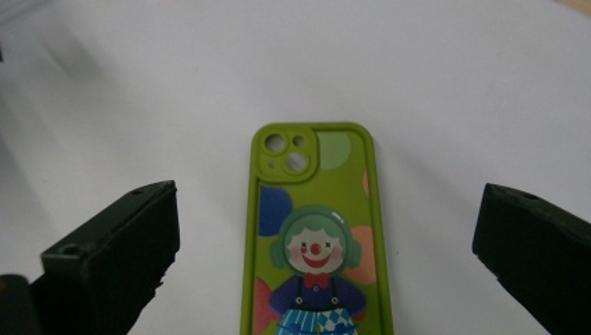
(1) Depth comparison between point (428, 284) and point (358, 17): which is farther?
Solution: point (358, 17)
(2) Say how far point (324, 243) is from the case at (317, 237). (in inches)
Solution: 0.2 inches
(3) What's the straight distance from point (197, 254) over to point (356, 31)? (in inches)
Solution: 7.7 inches
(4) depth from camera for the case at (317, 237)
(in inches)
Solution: 6.5 inches
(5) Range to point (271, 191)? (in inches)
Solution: 6.9 inches
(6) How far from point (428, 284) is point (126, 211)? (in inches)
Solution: 6.0 inches
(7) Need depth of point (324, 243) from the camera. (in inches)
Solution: 6.5 inches
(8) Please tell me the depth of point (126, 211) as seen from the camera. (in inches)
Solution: 2.8 inches
